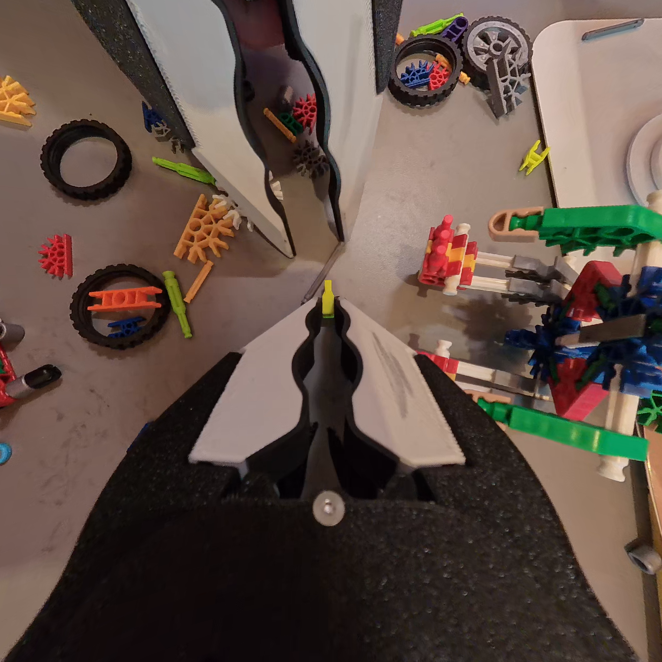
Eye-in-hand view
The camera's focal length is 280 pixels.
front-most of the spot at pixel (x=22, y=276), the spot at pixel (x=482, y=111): The spot at pixel (x=22, y=276).
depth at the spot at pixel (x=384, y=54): 96 millimetres.
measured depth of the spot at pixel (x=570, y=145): 169 millimetres.
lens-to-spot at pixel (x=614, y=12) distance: 186 millimetres.
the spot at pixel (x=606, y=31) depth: 177 millimetres.
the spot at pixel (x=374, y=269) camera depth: 159 millimetres.
